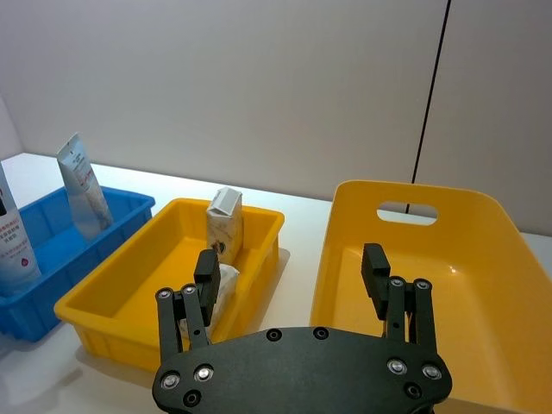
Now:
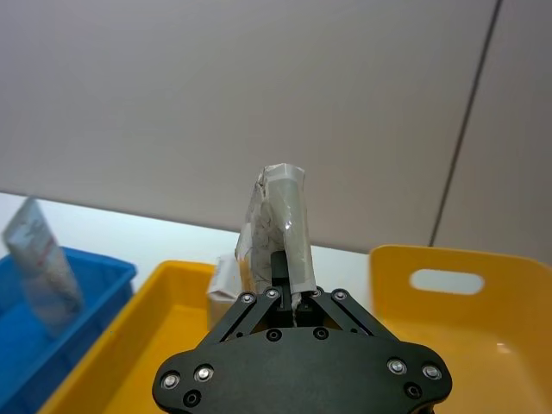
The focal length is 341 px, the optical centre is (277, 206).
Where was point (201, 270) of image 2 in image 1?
[204, 204]
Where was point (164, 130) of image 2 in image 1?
[181, 98]
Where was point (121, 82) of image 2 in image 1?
[146, 57]
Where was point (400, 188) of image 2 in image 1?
[379, 145]
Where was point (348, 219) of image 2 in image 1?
[336, 174]
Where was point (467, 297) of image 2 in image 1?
[423, 228]
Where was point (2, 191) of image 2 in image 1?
[49, 156]
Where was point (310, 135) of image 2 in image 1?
[301, 99]
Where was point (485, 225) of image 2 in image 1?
[455, 178]
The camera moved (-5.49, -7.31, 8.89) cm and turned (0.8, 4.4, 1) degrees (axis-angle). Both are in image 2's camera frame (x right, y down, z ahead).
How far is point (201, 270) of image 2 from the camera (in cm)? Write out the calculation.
Same point in image 1: (204, 204)
Lens distortion: small
With the camera's turn undone = (204, 204) rotated by (-0.8, -4.4, -1) degrees = (176, 210)
Disparity in y = 210 - 270 = -60 px
Pixels from centre = 210 - 206 = 4 px
Depth = (focal length × move down - pixels from centre × move ahead) / disparity = (341 × (-7.31) - 4 × 8.89) / (-60) = (-2492.71 - 35.56) / (-60) = -2528.27 / (-60) = 42.1 cm
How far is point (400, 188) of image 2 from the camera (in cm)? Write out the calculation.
Same point in image 1: (379, 145)
Lens distortion: small
With the camera's turn undone = (379, 145) rotated by (-0.8, -4.4, -1) degrees = (350, 150)
Disparity in x = 350 - 400 = -50 px
Pixels from centre = 350 - 277 = 73 px
Depth = (focal length × move right - pixels from centre × move ahead) / disparity = (341 × (-5.49) - 73 × 8.89) / (-50) = (-1872.09 - 648.97) / (-50) = -2521.06 / (-50) = 50.4 cm
